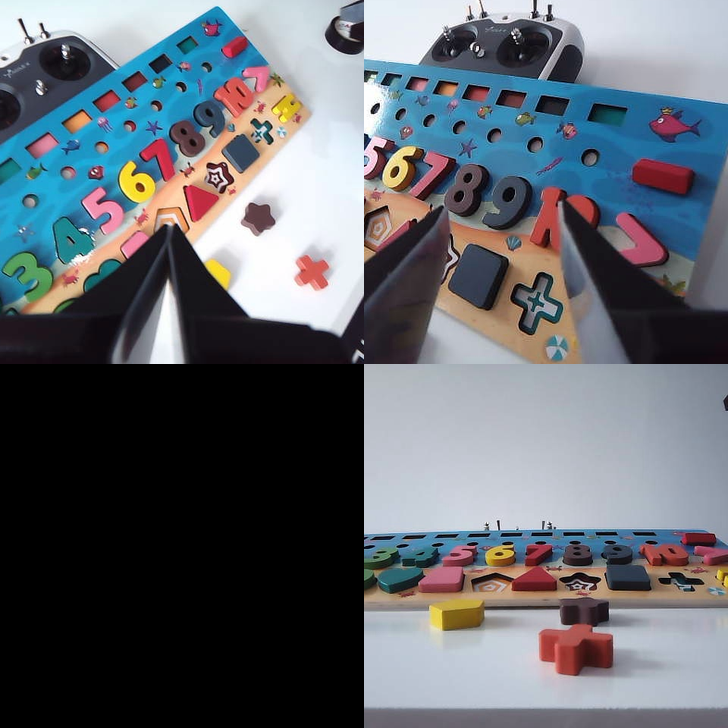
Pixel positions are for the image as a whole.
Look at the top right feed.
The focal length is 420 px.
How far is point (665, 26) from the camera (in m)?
0.43
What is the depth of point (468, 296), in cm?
27.6
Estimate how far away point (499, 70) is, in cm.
37.6
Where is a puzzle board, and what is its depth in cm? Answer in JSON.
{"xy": [615, 151], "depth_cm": 27.5}
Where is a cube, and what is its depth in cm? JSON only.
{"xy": [478, 275], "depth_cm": 27.7}
